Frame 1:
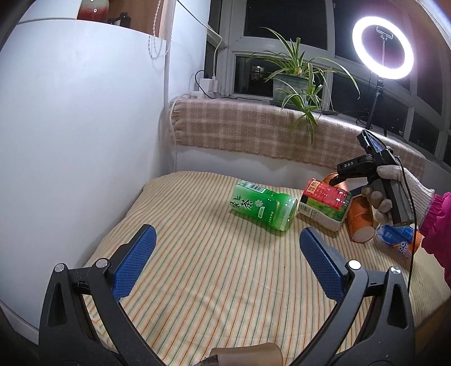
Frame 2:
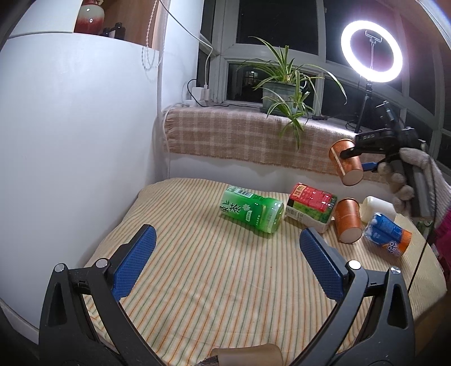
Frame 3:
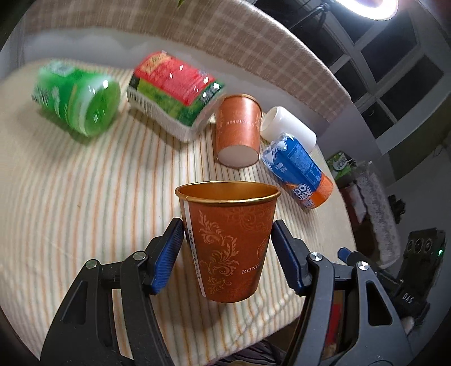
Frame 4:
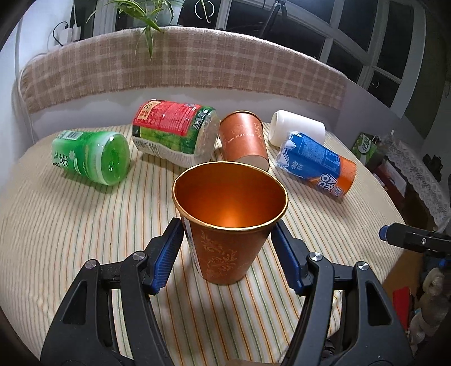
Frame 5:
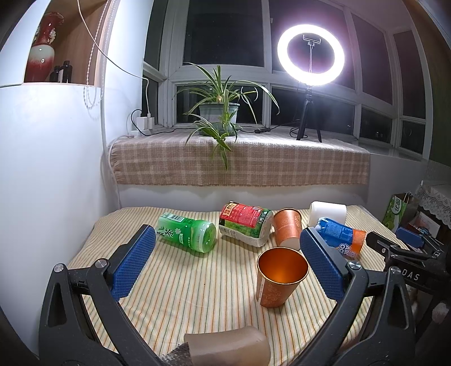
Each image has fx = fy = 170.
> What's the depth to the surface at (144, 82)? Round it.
roughly 30 inches
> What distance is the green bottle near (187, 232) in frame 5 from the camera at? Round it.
roughly 12 inches
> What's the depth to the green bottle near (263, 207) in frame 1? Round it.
roughly 11 inches
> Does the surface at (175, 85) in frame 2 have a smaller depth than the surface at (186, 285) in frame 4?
no
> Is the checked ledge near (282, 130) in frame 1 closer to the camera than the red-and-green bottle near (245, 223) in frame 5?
no
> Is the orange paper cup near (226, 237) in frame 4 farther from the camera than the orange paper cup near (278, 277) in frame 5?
no
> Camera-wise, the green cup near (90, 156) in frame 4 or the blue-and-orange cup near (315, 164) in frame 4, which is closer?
the green cup
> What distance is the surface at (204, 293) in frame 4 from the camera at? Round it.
roughly 5 inches
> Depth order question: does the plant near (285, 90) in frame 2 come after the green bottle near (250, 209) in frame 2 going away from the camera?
yes
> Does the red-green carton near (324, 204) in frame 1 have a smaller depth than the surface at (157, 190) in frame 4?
no
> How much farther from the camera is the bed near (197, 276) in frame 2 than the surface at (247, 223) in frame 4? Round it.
3 inches
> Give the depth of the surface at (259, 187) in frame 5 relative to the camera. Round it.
roughly 20 inches
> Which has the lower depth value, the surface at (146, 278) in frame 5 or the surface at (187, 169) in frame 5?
the surface at (146, 278) in frame 5
